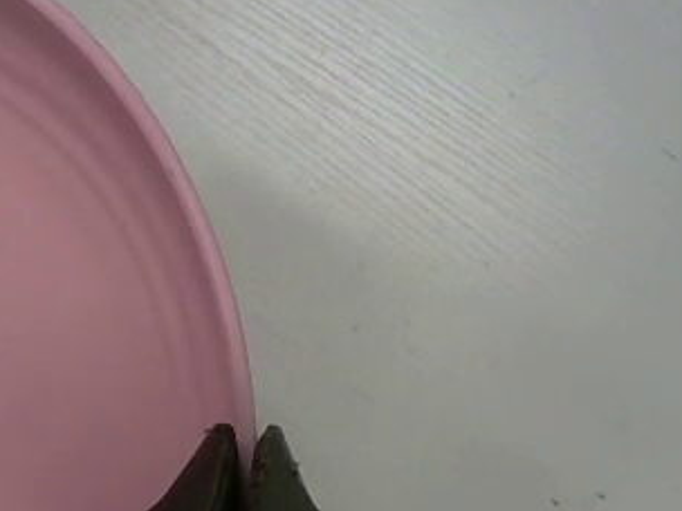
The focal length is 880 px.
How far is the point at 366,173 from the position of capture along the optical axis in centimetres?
42.4

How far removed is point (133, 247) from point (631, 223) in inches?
12.26

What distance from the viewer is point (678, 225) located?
427 mm

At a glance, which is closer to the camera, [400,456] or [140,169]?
[140,169]

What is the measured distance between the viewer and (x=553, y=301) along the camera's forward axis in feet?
1.391

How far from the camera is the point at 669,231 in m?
0.427

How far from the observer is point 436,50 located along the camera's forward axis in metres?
0.426

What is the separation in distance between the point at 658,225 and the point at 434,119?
11.7 centimetres

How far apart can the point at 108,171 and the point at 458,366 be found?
0.280m

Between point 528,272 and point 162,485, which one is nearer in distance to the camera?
point 162,485

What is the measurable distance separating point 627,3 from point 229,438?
36.2 centimetres

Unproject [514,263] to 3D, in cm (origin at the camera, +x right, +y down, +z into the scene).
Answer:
(8.2, 0.5, 42.4)

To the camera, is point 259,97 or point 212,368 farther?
point 259,97

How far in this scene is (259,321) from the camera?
16.57 inches

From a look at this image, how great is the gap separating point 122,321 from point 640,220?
316 mm

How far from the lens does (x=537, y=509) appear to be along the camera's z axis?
421 mm

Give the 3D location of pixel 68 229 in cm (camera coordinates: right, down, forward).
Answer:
(-5.4, -0.5, 17.2)

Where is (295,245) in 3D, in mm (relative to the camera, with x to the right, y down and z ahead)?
(-22, -4, 422)

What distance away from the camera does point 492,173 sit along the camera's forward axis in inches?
16.74

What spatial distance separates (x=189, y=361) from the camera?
0.552 ft

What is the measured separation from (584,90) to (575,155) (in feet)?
0.100
